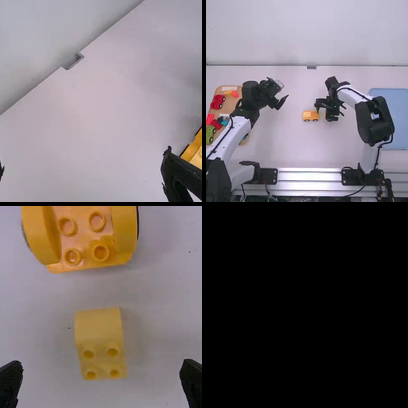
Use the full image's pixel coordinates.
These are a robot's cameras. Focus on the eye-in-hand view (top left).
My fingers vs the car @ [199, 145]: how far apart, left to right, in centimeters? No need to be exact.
18 centimeters right
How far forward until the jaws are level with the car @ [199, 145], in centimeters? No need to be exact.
approximately 12 centimeters
